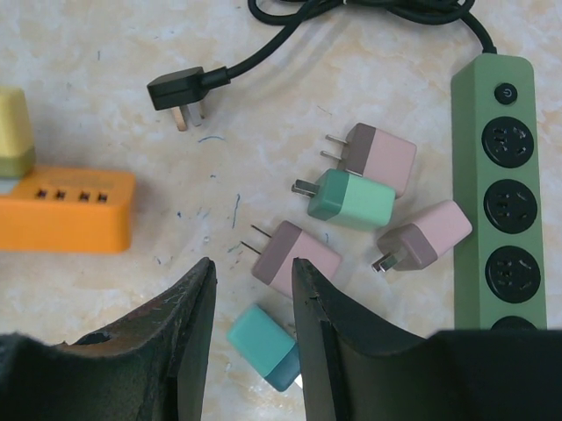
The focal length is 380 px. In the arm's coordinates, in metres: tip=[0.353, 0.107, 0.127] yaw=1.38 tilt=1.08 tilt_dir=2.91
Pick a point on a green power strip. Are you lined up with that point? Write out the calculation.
Green power strip: at (508, 193)
Where the gripper would land if lowered vertically: (244, 277)
Offset right in the image ≈ 0.174 m
Offset up in the image ≈ 0.055 m
Image right, in the arm's axes = (cos(yaw), sin(yaw)) = (cos(1.38), sin(1.38)) = (0.190, 0.982)
Image up, in the arm's axes = (-sin(yaw), cos(yaw)) = (-0.982, 0.190)
Move = offset right * image right + offset up * image up = 0.174 * (0.190, 0.982) + 0.055 * (-0.982, 0.190) = (-0.021, 0.181) m
Goal = tip + move = (0.353, 0.107) + (-0.021, 0.181) = (0.332, 0.288) m
Distance to move = sqrt((-0.021)^2 + 0.181^2) = 0.182 m
Lined up (within 0.02 m)? 0.182 >= 0.02, so no
